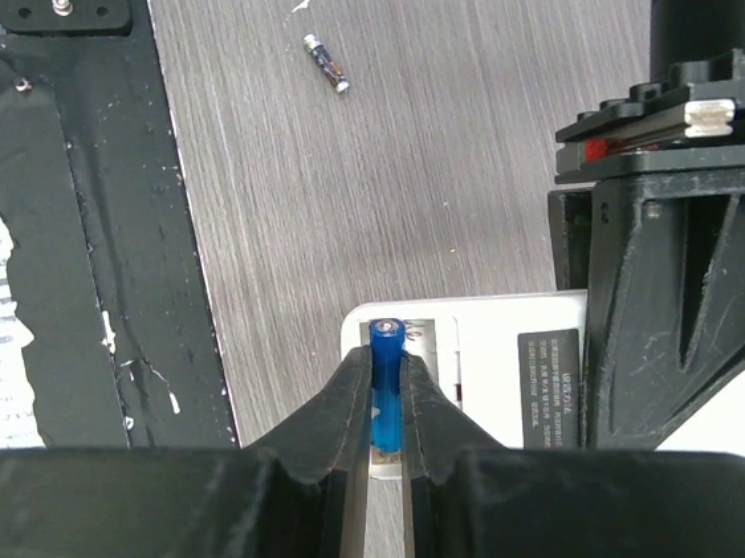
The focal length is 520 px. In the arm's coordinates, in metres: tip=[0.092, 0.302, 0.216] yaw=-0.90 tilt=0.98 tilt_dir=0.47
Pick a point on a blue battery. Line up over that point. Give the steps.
Blue battery: at (387, 375)
Going straight down, the gripper lands at: (300, 346)
Offset right in the image: about -0.001 m
Offset up in the image: about -0.004 m
Image right, in the arm's axes = (cos(yaw), sin(yaw)) = (cos(-0.90), sin(-0.90)) = (0.622, -0.783)
Image up, in the arm's axes = (-sin(yaw), cos(yaw)) = (0.783, 0.622)
Move = offset right * image right + offset up * image up = -0.001 * (0.622, -0.783) + (-0.004) * (0.783, 0.622) = (-0.004, -0.002) m
New position = tip + move = (0.092, 0.302) + (-0.004, -0.002) = (0.088, 0.300) m
Length of the move = sqrt((-0.004)^2 + (-0.002)^2) = 0.004 m
Lined up already (within 0.02 m)? 0.004 < 0.02, so yes
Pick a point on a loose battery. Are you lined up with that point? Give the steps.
Loose battery: at (326, 62)
Going straight down, the gripper lands at: (300, 346)
Offset right in the image: about 0.011 m
Offset up in the image: about 0.189 m
Image right, in the arm's axes = (cos(yaw), sin(yaw)) = (cos(-0.90), sin(-0.90)) = (0.622, -0.783)
Image up, in the arm's axes = (-sin(yaw), cos(yaw)) = (0.783, 0.622)
Move = offset right * image right + offset up * image up = 0.011 * (0.622, -0.783) + 0.189 * (0.783, 0.622) = (0.155, 0.109) m
New position = tip + move = (0.092, 0.302) + (0.155, 0.109) = (0.247, 0.411) m
Length of the move = sqrt(0.155^2 + 0.109^2) = 0.189 m
Lined up (within 0.02 m)? 0.189 >= 0.02, so no
